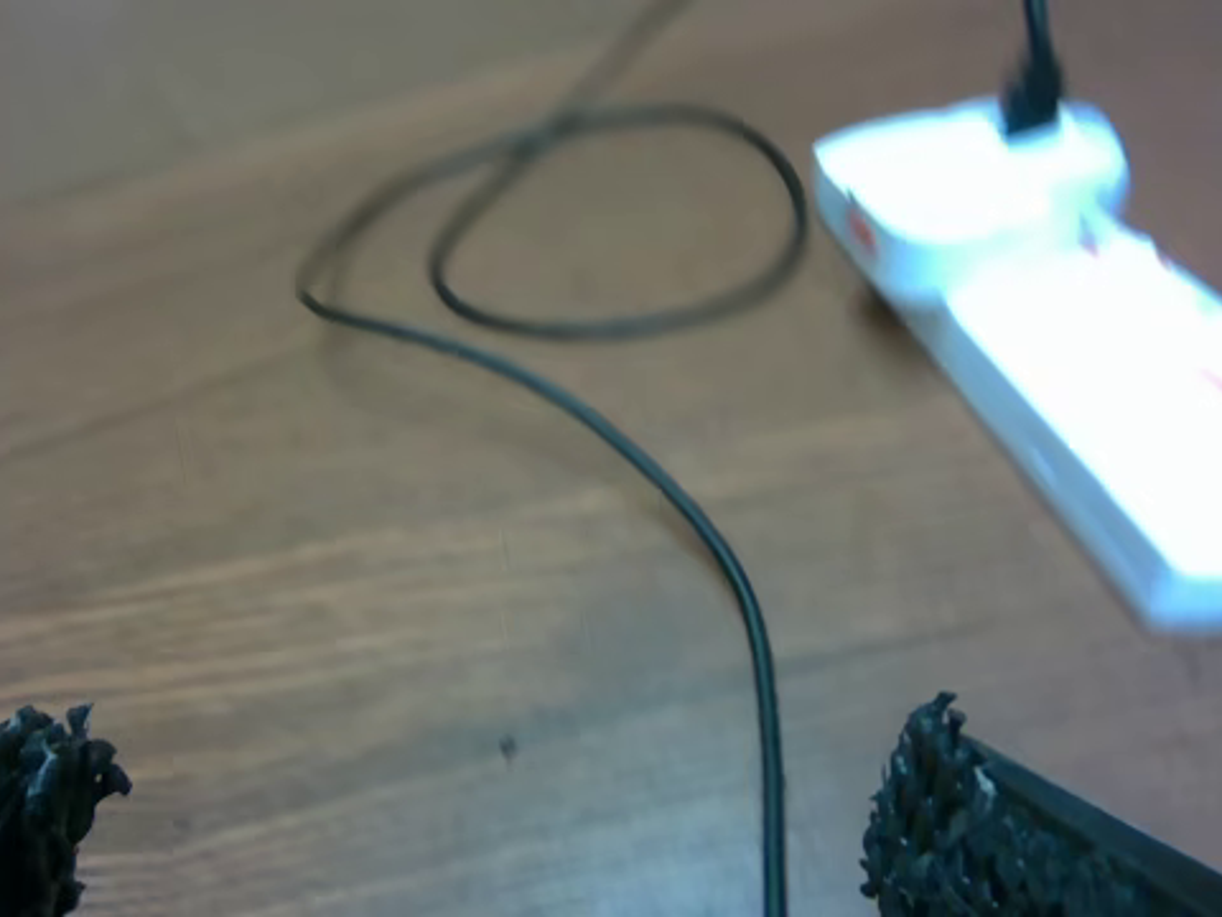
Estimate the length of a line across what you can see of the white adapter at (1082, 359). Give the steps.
Actual span ≈ 6.8 cm
Opposite edges: (995, 431), (1186, 276)
Apparent span = √((1186 − 995)² + (431 − 276)²) = 246 px
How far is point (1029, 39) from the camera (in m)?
0.222
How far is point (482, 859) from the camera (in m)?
0.190
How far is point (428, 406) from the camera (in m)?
0.309
